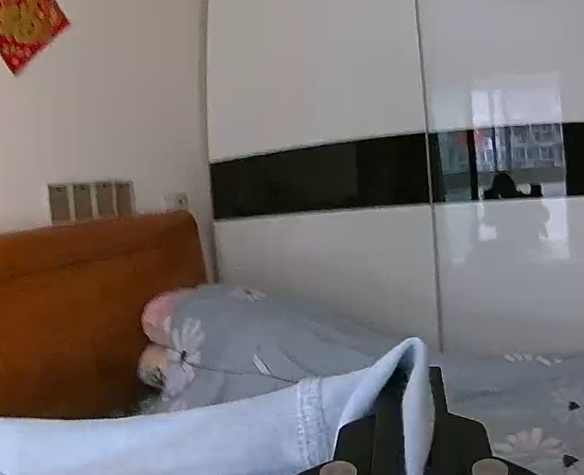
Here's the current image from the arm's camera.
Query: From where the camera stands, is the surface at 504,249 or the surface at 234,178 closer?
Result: the surface at 504,249
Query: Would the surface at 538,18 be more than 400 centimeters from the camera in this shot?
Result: no
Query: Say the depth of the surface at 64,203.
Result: 157 centimeters
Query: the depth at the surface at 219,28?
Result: 219 centimeters
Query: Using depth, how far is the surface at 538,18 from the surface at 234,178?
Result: 150 centimeters
